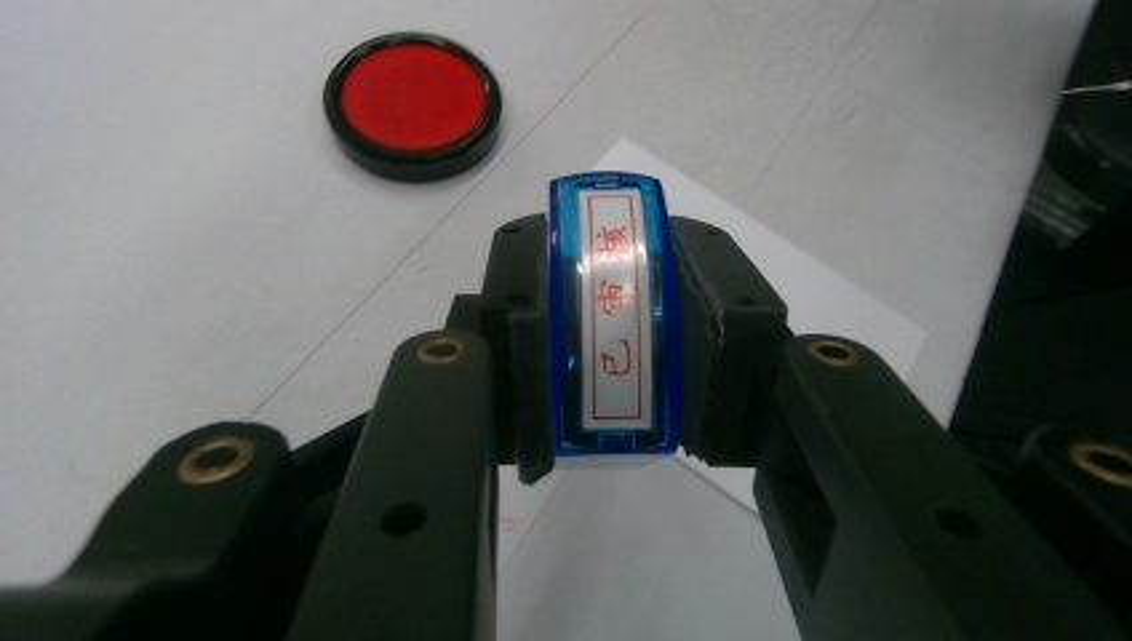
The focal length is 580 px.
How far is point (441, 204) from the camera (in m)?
0.223
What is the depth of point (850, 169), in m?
0.261
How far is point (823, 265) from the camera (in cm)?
23.7
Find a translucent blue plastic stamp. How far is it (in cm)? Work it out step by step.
Location: (615, 311)
Opposite edges: (615, 174), (615, 452)
Span in the image = 452 - 174 = 278 px
Real span ≈ 5.2 cm
Depth = focal length × real span / span in the image = 580 × 5.2 / 278 = 10.8 cm
